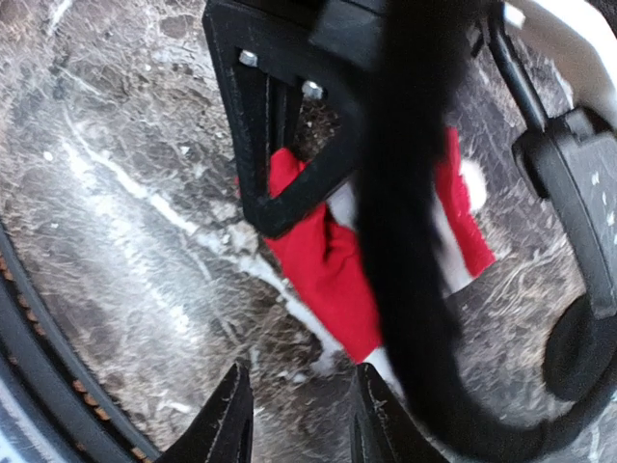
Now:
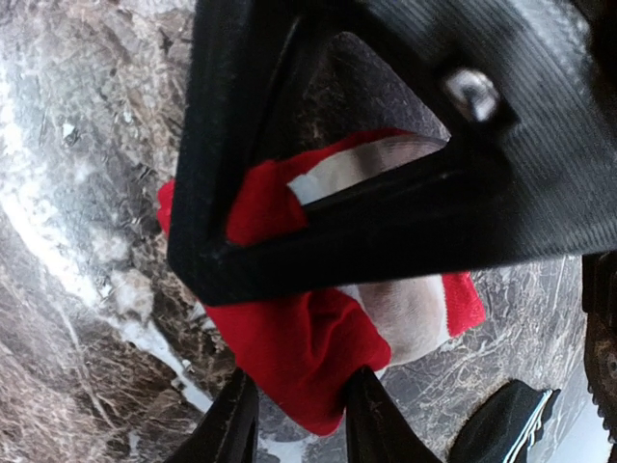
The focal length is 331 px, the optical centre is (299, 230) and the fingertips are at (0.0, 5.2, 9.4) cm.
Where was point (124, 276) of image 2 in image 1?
[236, 226]
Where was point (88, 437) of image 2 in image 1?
[219, 358]
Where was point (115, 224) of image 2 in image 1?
[225, 196]
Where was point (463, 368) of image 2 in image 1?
[522, 278]
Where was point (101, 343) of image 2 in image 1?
[226, 276]
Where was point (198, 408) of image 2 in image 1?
[298, 319]
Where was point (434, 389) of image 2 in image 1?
[497, 297]
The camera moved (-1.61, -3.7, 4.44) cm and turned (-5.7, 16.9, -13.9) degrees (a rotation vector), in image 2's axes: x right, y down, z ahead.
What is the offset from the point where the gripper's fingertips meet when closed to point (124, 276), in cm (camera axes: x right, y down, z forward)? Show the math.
Match in image 1: (236, 226)
Lens distortion: large, but it mostly cancels out here
Without the rotation = (236, 226) rotated by (5.7, -16.9, 13.9) degrees = (133, 161)
Parallax in y = 161 - 276 = -115 px
Pixels from centre = 161 - 230 = -69 px
Depth = (focal length * move down - pixels from centre * move ahead) / parallax = (331 * (-3.7) - (-69) * 4.44) / (-115) = (-1224.7 - (-306.36)) / (-115) = -918.34 / (-115) = 8.0 cm
Right of the camera ≈ -4.7 cm
Down from the camera ≈ 1.2 cm
From the fingertips = (right, down, depth) - fingertips = (-4.7, 1.2, 8.0) - (0.0, 5.2, 9.4) = (-4.7, -4.0, -1.4) cm
Between the fingers? no
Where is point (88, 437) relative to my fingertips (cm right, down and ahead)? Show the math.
Match in image 1: (219, 358)
Lens distortion: too large to triangulate
Depth by eye ≈ 7.5 cm
Right of the camera ≈ -6.6 cm
Down from the camera ≈ 6.5 cm
From the fingertips = (right, down, depth) - fingertips = (-6.6, 6.5, 7.5) - (0.0, 5.2, 9.4) = (-6.6, 1.3, -1.9) cm
Between the fingers? no
